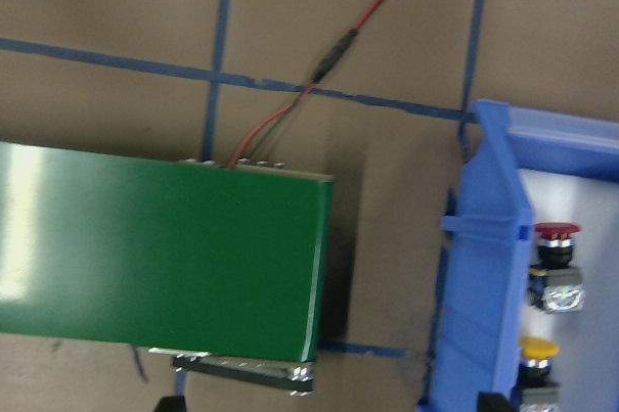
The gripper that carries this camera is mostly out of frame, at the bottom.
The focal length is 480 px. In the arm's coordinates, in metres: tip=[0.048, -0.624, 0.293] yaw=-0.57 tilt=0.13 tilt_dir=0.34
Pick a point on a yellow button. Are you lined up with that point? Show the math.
Yellow button: at (538, 349)
Going straight down, the gripper lands at: (288, 302)
Error right in the picture ≈ 0.222 m
Error up in the picture ≈ -0.051 m
Picture right, in the arm's axes = (cos(yaw), sin(yaw)) = (cos(-0.57), sin(-0.57)) = (0.842, -0.540)
Picture up, in the arm's axes = (-sin(yaw), cos(yaw)) = (0.540, 0.842)
Move = error right × picture right + error up × picture up = 0.222 × (0.842, -0.540) + (-0.051) × (0.540, 0.842) = (0.159, -0.163) m
Target = tip + move = (0.048, -0.624) + (0.159, -0.163) = (0.207, -0.787) m
Distance to move = √(0.159² + (-0.163)²) = 0.228 m
Lined up (within 0.02 m)? 0.228 ≥ 0.02, so no
